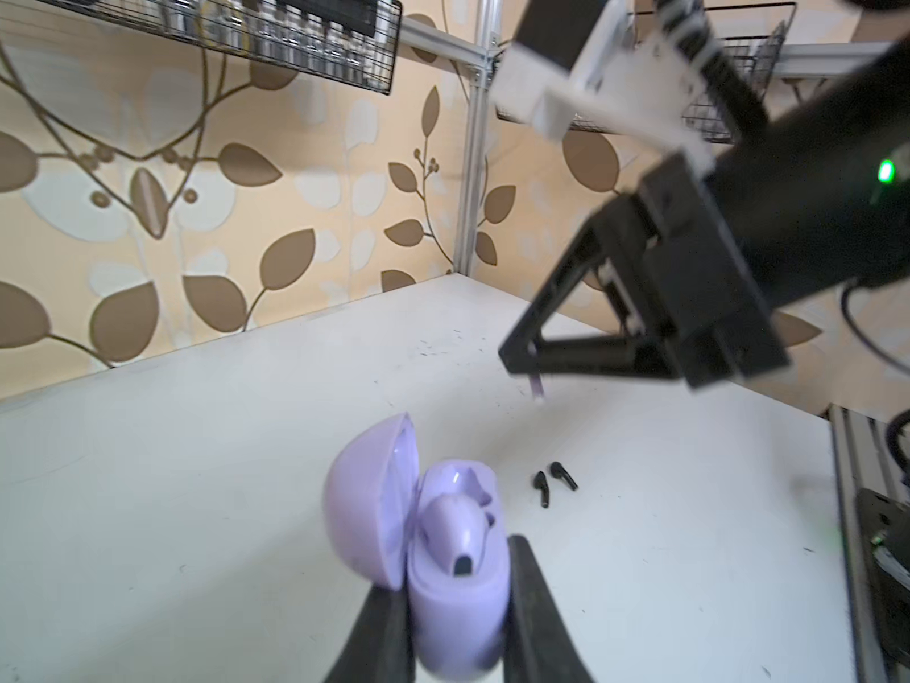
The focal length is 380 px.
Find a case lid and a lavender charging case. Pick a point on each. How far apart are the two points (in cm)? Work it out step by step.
Case lid: at (372, 480), depth: about 7.6 cm
Lavender charging case: at (417, 532), depth: about 7.7 cm
Gap in the image plane: about 1.4 cm
Depth gap = 7.7 - 7.6 = 0.1 cm
Distance = sqrt(gap in the image plane^2 + depth gap^2) = sqrt(1.4^2 + 0.1^2) = 1.4 cm
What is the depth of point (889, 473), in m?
0.446
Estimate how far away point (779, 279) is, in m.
0.119
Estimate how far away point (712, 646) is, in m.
0.268
